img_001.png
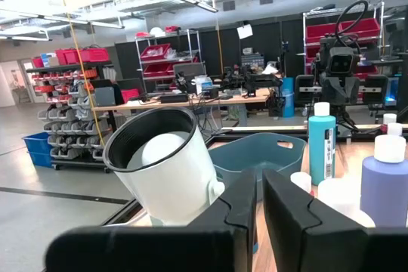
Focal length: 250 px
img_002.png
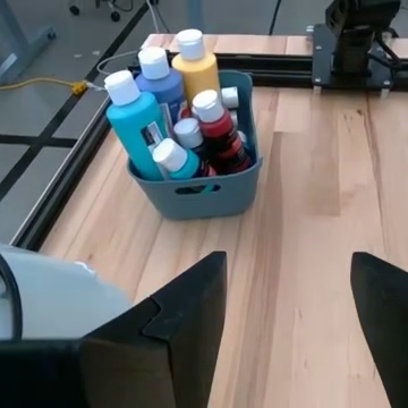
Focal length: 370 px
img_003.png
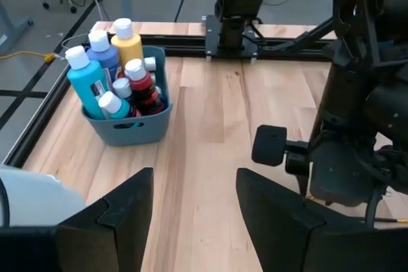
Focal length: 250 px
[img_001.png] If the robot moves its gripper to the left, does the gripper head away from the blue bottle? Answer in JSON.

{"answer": true}

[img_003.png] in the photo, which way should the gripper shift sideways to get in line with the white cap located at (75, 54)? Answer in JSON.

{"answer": "left"}

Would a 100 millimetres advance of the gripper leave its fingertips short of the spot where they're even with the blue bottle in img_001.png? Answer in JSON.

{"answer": true}

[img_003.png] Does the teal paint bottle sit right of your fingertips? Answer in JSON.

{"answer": false}

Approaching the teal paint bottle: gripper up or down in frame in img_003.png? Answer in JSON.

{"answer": "up"}

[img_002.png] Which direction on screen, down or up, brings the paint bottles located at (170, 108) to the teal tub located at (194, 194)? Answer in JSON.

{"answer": "down"}

